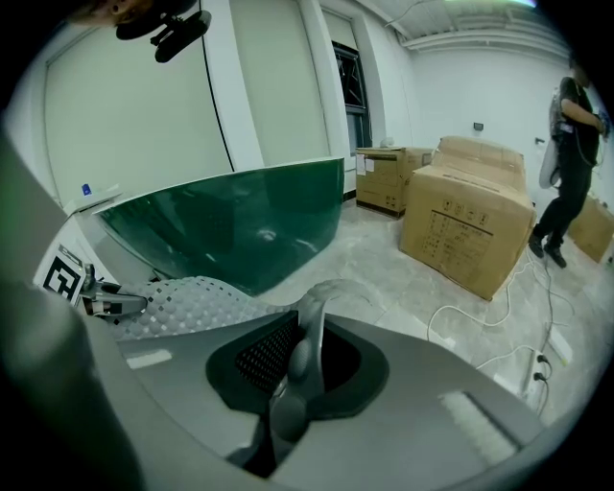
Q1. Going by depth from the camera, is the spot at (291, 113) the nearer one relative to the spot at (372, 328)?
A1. Nope

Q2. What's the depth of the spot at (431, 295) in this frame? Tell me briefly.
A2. Approximately 37.9 cm.

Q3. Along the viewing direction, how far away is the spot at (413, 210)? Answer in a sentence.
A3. The camera is 45.9 cm from the spot at (413, 210).

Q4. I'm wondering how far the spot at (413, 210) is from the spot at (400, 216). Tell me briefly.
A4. Approximately 36.4 cm.

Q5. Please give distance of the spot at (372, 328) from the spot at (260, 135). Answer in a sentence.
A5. They're about 133.0 cm apart.

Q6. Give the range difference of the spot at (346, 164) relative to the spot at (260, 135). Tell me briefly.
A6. Approximately 30.4 cm.

